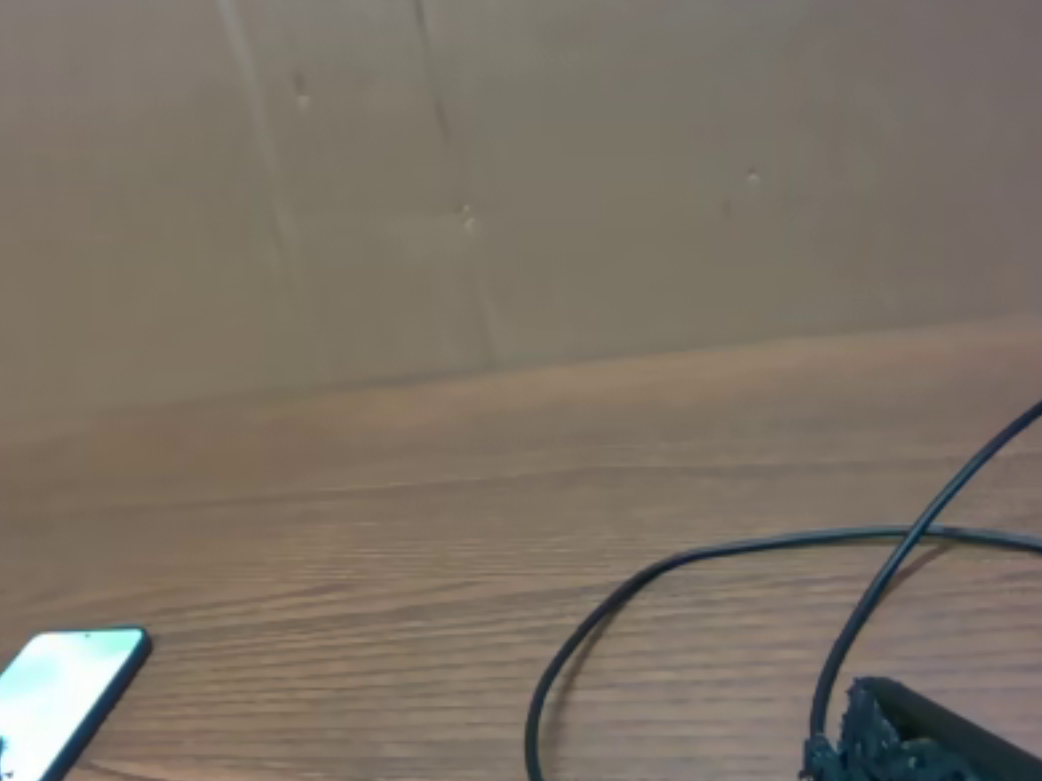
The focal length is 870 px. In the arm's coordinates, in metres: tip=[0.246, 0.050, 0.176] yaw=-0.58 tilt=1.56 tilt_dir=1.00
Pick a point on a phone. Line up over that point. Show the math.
Phone: at (49, 699)
Spot straight below the gripper: below the image
Gap right in the image ≈ -0.229 m
Gap up in the image ≈ 0.238 m
Image right, in the arm's axes = (cos(yaw), sin(yaw)) = (cos(-0.58), sin(-0.58)) = (0.836, -0.548)
Image up, in the arm's axes = (-sin(yaw), cos(yaw)) = (0.548, 0.836)
Move = gap right · image right + gap up · image up = -0.229 · (0.836, -0.548) + 0.238 · (0.548, 0.836) = (-0.061, 0.324) m
Goal = tip + move = (0.246, 0.050) + (-0.061, 0.324) = (0.185, 0.374) m
Distance to move = √((-0.061)² + 0.324²) = 0.330 m
Already lined up (within 0.02 m)? 0.330 ≥ 0.02, so no
